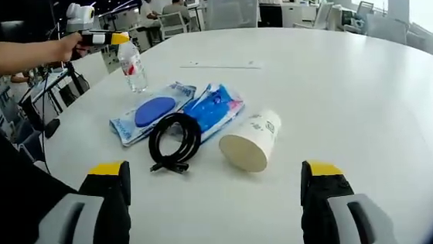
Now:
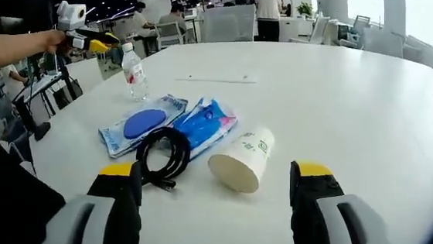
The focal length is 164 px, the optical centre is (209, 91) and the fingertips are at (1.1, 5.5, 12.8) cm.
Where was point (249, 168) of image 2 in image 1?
[258, 148]
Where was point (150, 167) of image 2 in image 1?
[163, 152]
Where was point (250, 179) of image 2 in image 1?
[258, 159]
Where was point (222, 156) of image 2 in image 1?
[232, 137]
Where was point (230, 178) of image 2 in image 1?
[239, 159]
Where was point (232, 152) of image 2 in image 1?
[241, 133]
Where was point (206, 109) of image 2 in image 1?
[214, 94]
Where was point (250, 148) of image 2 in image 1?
[258, 128]
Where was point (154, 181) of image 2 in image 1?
[167, 165]
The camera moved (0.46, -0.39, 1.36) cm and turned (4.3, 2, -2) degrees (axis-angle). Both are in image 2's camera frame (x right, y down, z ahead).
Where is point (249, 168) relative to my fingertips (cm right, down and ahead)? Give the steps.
Match in image 1: (258, 148)
Lens distortion: too large to triangulate
Depth ≈ 16.3 cm
Right of the camera ≈ 4.3 cm
Down from the camera ≈ 8.5 cm
From the fingertips = (right, down, depth) - fingertips = (4.3, 8.5, 16.3) - (1.1, 5.5, 12.8) = (3.2, 3.0, 3.5) cm
If I closed now, would that point be between the fingertips? no
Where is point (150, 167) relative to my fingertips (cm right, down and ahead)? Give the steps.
Match in image 1: (163, 152)
Lens distortion: too large to triangulate
Depth ≈ 25.5 cm
Right of the camera ≈ -10.6 cm
Down from the camera ≈ 13.5 cm
From the fingertips = (right, down, depth) - fingertips = (-10.6, 13.5, 25.5) - (1.1, 5.5, 12.8) = (-11.7, 8.0, 12.7) cm
If I closed now, would that point be between the fingertips? no
